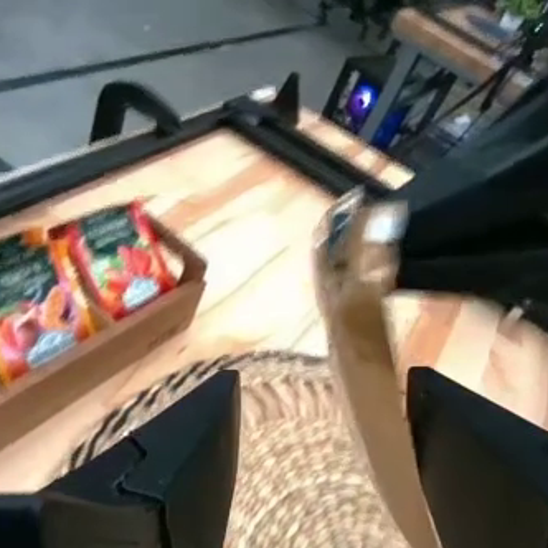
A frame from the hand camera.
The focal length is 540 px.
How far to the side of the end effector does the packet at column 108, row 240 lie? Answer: Should be 12.5 centimetres left.
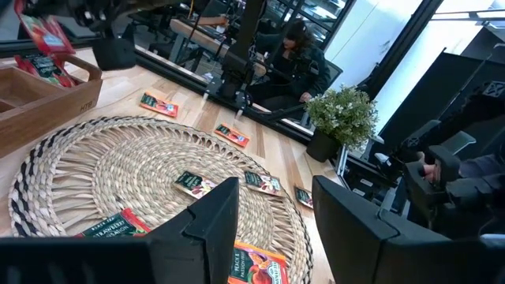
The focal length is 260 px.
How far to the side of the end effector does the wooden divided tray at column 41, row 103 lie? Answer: Should be 24.9 centimetres left.
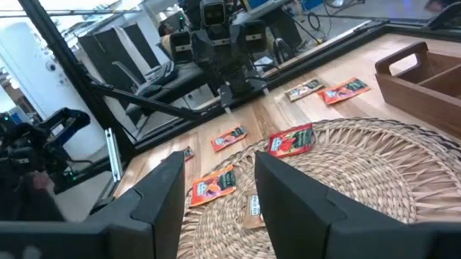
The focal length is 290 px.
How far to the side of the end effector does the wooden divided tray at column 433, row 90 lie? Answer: Should be 26.0 centimetres right.
